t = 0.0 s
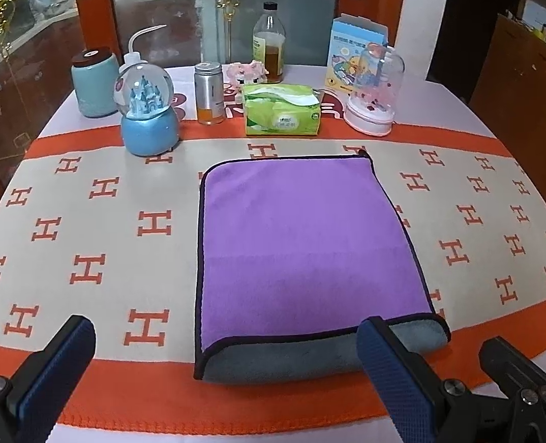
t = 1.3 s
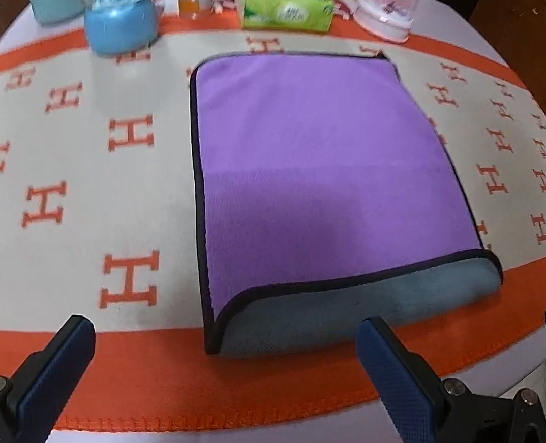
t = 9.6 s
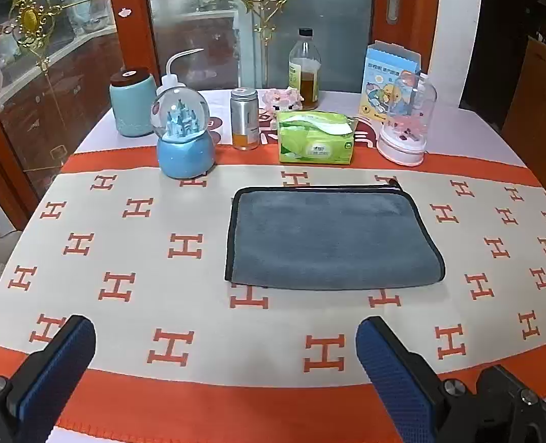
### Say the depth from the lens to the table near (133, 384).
28.1cm.

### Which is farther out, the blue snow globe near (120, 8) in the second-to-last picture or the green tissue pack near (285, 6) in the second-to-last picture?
The green tissue pack.

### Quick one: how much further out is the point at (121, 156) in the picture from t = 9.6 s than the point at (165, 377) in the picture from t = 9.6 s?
27.5cm.

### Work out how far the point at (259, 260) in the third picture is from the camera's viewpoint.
38.0cm.

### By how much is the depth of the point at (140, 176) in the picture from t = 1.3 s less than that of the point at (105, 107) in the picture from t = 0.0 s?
29.5cm.

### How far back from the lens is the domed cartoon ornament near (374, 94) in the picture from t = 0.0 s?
54.8cm.

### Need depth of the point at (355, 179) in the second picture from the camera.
28.9cm.

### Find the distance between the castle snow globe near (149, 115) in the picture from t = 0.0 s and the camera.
44.1cm.

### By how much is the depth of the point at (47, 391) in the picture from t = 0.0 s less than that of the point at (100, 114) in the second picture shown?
21.9cm.

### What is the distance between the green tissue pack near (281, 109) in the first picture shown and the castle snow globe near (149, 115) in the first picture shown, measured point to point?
22.0cm.

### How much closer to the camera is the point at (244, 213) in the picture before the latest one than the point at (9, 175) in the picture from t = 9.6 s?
70.0cm.

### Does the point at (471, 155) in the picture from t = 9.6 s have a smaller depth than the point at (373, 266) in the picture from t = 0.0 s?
No.

